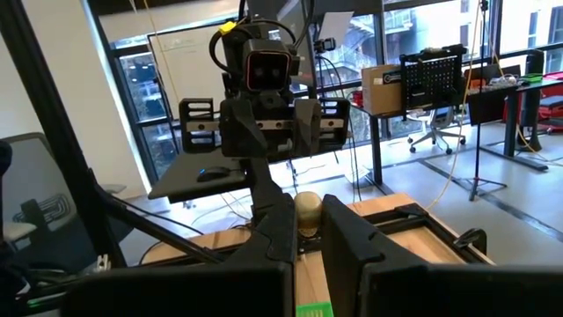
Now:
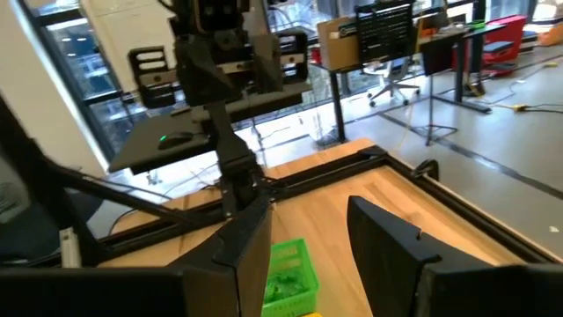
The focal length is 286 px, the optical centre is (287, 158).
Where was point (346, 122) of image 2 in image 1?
[383, 166]
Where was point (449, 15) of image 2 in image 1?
[502, 66]
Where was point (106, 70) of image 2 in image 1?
[160, 96]
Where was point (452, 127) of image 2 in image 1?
[501, 183]
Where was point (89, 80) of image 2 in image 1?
[145, 103]
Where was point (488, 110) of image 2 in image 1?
[545, 168]
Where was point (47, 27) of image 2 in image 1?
[119, 58]
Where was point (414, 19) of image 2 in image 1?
[463, 69]
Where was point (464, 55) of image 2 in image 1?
[516, 107]
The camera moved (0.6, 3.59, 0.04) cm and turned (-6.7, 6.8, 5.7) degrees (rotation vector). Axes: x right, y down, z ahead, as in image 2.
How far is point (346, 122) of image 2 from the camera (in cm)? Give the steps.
In image 1: (383, 166)
Lens distortion: small
Corrected for the turn = (383, 166) rotated by (6.7, -6.8, -5.7) degrees = (346, 125)
Parallax in y = 125 - 122 = 3 px, too small to triangulate
Depth: about 334.0 cm
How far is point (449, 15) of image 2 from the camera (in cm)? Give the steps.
In image 1: (502, 66)
Lens distortion: small
Corrected for the turn = (502, 66) rotated by (6.7, -6.8, -5.7) degrees = (450, 17)
Parallax in y = 17 - 15 = 2 px, too small to triangulate
Depth: about 306.0 cm
